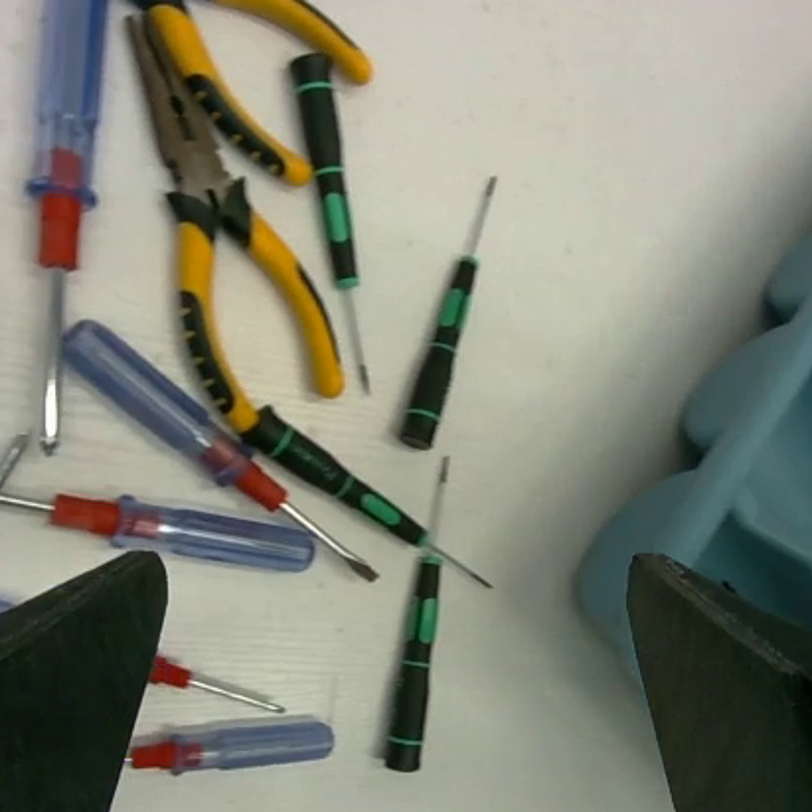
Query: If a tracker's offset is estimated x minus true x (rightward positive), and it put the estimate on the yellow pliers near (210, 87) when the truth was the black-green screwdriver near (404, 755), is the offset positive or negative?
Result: negative
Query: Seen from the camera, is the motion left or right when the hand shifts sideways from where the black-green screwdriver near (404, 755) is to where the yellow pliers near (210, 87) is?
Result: left
